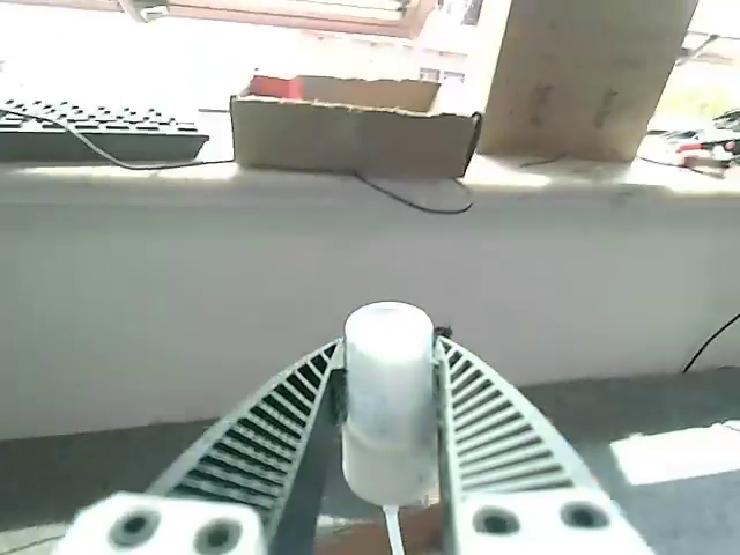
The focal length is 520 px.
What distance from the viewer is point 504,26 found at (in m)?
0.56

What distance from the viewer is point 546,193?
0.52 metres

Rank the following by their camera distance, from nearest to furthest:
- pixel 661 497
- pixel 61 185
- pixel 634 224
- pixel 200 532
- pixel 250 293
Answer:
pixel 200 532 → pixel 61 185 → pixel 250 293 → pixel 661 497 → pixel 634 224

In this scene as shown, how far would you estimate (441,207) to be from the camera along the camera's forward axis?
498mm

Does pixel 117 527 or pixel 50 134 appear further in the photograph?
pixel 50 134

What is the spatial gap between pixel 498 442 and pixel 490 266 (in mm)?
461

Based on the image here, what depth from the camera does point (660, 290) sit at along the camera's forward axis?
0.63 m

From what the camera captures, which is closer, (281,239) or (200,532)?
(200,532)

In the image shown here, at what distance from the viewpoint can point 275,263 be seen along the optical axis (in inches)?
18.81

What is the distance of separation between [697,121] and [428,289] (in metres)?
0.55

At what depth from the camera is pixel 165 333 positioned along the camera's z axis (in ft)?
1.58

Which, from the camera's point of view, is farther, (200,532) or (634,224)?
(634,224)

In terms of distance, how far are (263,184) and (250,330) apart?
143 mm

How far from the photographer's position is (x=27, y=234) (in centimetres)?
41.3

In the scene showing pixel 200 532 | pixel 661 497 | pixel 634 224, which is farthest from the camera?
pixel 634 224

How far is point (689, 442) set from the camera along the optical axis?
23.53 inches

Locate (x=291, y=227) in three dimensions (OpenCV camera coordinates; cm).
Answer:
(-6.9, -4.4, 46.7)

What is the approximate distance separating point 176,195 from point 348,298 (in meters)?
0.18

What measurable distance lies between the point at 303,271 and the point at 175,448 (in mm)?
219

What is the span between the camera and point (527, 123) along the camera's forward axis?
2.050 ft

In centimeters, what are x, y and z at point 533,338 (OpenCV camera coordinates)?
(19.0, 7.2, 60.4)

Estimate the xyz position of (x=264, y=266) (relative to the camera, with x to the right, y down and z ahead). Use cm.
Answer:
(-9.5, -0.9, 47.6)

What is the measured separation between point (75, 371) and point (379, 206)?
12.37 inches
